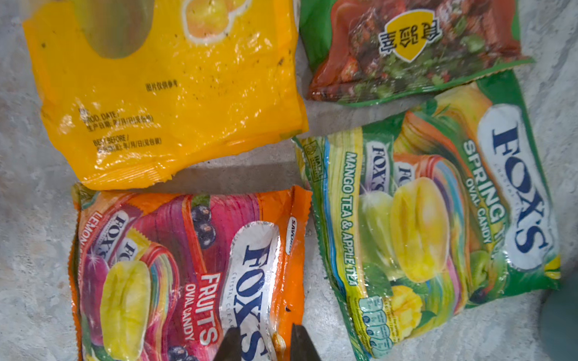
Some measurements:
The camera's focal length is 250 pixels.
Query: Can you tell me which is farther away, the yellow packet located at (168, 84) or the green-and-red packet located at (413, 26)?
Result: Farther: the green-and-red packet
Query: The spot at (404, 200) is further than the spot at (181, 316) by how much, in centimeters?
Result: I'd say 2.6cm.
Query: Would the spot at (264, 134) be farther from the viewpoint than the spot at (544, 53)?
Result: No.
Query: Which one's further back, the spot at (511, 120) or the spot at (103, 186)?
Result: The spot at (511, 120) lies farther out.
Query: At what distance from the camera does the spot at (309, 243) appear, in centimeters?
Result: The spot at (309, 243) sits about 17.3cm away.
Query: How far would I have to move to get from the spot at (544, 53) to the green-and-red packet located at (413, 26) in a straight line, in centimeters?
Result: Roughly 9.6cm.
